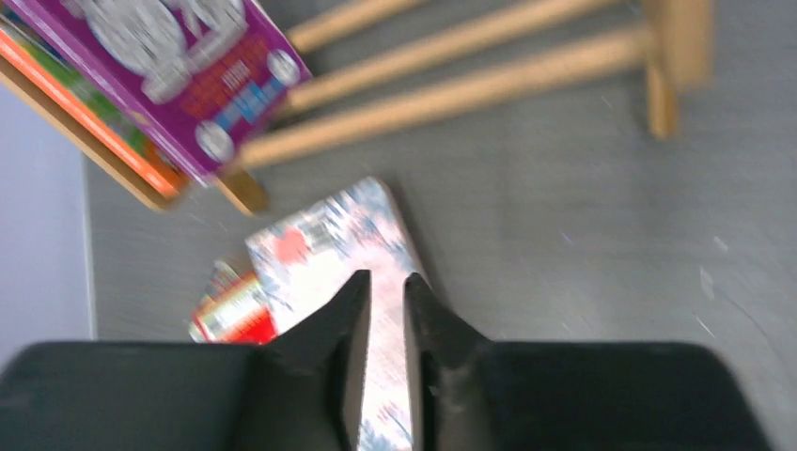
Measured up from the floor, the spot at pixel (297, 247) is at 5 centimeters.
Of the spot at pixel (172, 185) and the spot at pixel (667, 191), the spot at pixel (172, 185) is higher.
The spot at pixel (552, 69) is 9 centimeters above the floor.
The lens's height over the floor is 30 centimeters.
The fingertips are 17 centimeters off the floor.
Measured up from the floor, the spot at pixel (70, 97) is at 17 centimeters.
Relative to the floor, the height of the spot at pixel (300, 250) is 5 centimeters.
